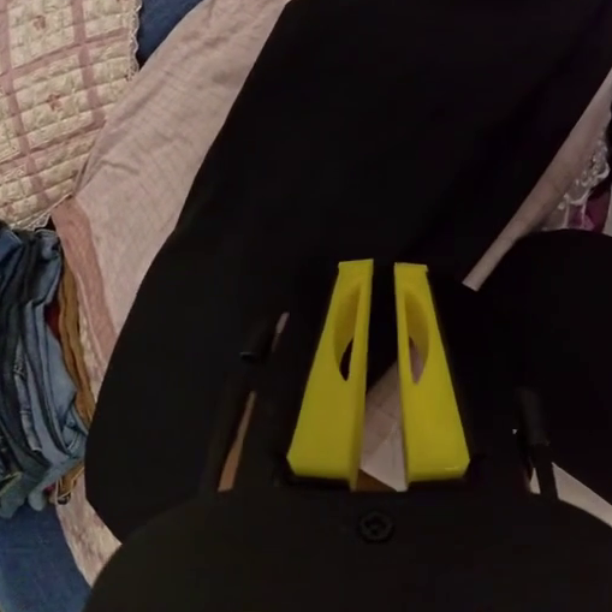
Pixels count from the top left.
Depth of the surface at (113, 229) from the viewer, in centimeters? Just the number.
62.0
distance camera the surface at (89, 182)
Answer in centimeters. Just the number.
74.6
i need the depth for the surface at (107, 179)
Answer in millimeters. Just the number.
688
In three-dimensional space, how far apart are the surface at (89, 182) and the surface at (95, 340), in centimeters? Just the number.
42.2
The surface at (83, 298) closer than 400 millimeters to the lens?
No.
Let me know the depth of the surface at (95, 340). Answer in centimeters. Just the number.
59.2
